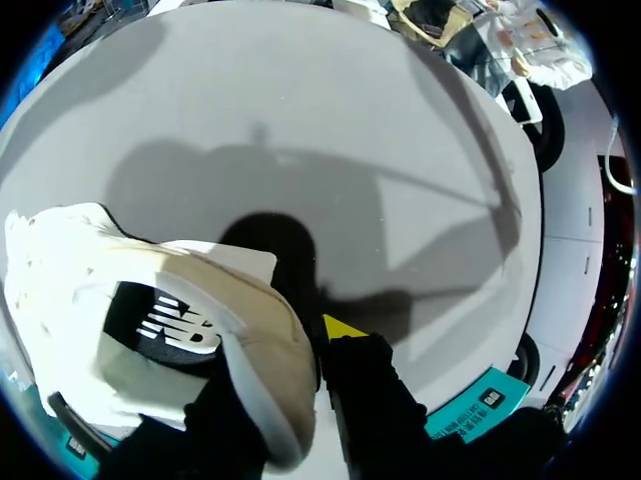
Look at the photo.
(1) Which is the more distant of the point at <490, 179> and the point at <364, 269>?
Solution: point at <490, 179>
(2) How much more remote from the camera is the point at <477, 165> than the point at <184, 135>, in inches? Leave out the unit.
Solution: 3.6
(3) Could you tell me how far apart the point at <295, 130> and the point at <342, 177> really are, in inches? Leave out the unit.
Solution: 2.0
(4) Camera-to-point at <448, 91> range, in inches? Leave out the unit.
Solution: 7.7
